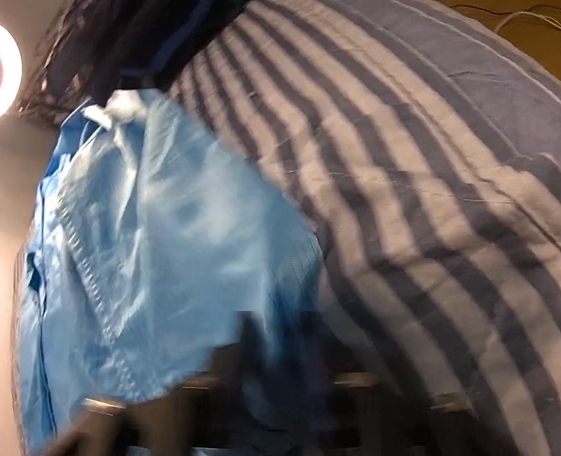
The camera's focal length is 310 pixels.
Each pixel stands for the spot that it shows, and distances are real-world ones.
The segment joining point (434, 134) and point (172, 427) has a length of 6.0 inches.
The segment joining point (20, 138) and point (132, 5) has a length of 44.5 inches.
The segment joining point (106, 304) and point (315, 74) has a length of 9.5 inches.
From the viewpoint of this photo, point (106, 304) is 9.2 inches away.
